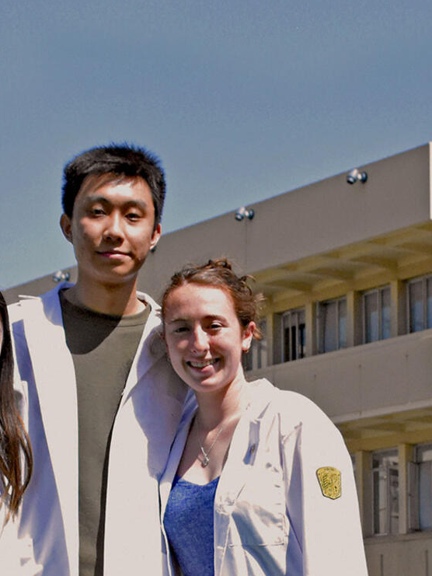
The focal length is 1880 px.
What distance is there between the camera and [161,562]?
621 cm

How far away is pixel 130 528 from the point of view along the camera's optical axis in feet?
20.4

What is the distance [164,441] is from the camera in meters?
6.48

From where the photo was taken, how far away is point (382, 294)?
133 ft

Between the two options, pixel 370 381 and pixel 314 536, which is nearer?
pixel 314 536

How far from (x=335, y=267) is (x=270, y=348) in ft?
13.8

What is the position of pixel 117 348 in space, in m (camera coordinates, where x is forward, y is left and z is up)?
(6.68, 0.35, -0.22)

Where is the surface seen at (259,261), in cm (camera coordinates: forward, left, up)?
(4070, -93, 57)

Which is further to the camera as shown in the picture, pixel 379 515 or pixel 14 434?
pixel 379 515

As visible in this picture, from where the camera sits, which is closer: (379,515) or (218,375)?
(218,375)

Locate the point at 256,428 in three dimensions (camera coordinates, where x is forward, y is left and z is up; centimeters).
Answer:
(617, -13, -46)

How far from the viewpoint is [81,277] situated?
6771 millimetres

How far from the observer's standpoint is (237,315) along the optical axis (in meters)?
6.34

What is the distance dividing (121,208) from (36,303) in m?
0.46

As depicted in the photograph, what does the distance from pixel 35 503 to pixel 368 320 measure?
3476 cm

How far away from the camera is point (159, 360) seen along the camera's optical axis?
665cm

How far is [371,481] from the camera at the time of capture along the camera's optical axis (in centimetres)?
4005

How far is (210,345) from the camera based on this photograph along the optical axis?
246 inches

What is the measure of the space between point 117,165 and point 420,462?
3285cm

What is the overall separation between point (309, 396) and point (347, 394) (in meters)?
1.26

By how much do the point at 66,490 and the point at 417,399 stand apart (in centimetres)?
3099
